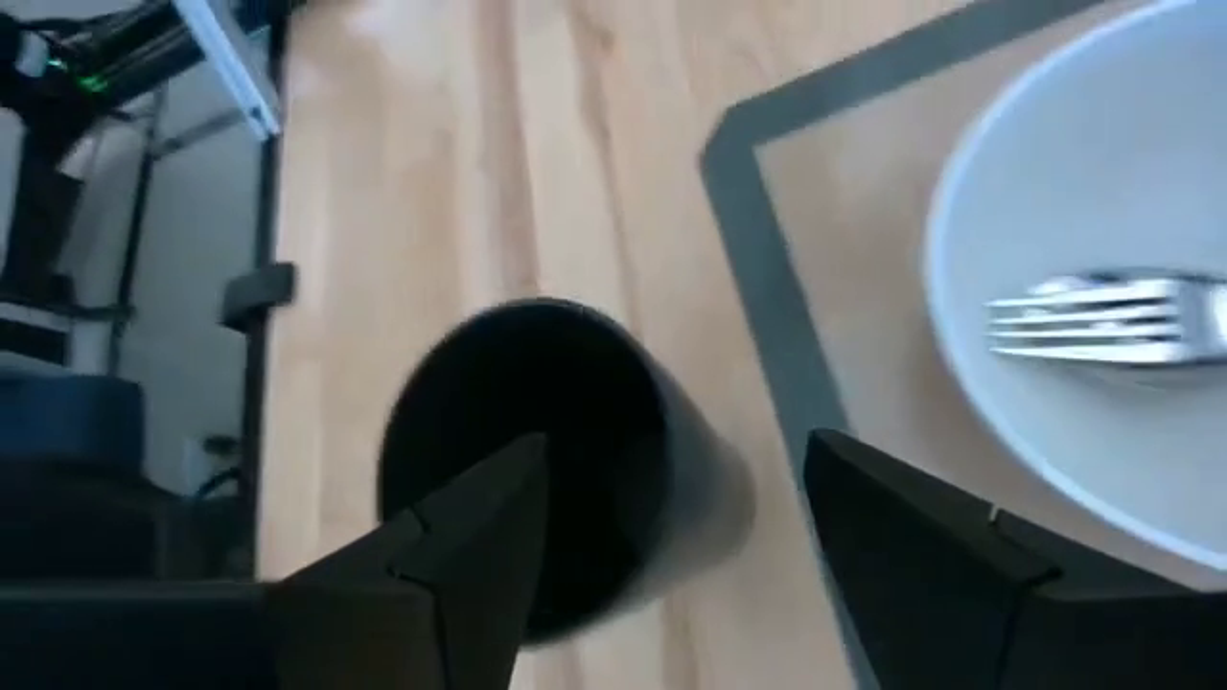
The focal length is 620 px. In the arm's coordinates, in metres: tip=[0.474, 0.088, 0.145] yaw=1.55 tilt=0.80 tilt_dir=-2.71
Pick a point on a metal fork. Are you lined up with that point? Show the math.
Metal fork: at (1143, 317)
Where the gripper would land if it went straight down: (801, 515)
Offset right in the picture ≈ 0.108 m
Offset up in the picture ≈ 0.052 m
Picture right, in the arm's axes = (cos(yaw), sin(yaw)) = (cos(1.55), sin(1.55)) = (0.021, 1.000)
Picture up, in the arm's axes = (-sin(yaw), cos(yaw)) = (-1.000, 0.021)
Move = offset right * picture right + offset up * picture up = 0.108 * (0.021, 1.000) + 0.052 * (-1.000, 0.021) = (-0.050, 0.109) m
New position = tip + move = (0.474, 0.088) + (-0.050, 0.109) = (0.424, 0.197) m
Length of the move = sqrt((-0.050)^2 + 0.109^2) = 0.120 m
Lined up (within 0.02 m)? 0.120 >= 0.02, so no
